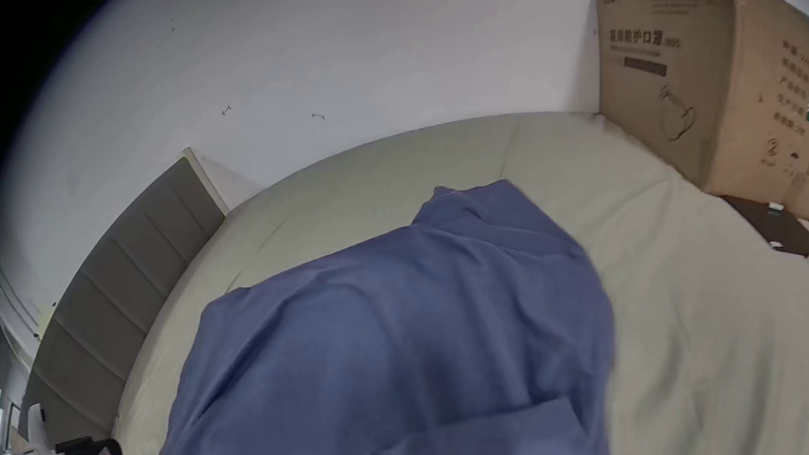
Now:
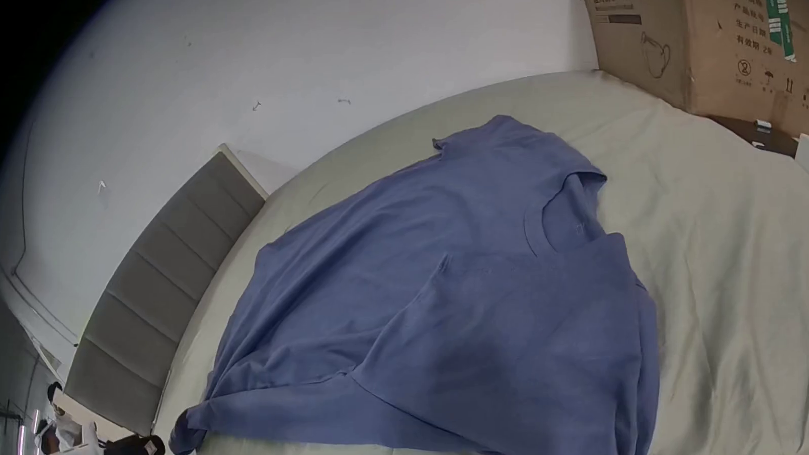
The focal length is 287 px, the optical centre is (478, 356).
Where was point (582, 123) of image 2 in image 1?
[591, 200]
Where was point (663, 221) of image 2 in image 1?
[681, 394]
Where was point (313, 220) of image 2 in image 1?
[261, 283]
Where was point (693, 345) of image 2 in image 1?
out of view
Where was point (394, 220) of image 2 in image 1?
[351, 326]
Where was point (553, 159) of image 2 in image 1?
[557, 265]
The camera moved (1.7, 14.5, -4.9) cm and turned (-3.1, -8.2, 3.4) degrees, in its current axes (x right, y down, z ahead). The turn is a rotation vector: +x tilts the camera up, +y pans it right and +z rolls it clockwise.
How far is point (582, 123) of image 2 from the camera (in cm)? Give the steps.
In image 1: (591, 200)
Lens distortion: too large to triangulate
Estimated depth: about 36.5 cm
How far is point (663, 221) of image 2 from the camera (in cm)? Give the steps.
In image 1: (681, 394)
Lens distortion: too large to triangulate
Estimated depth: about 22.7 cm
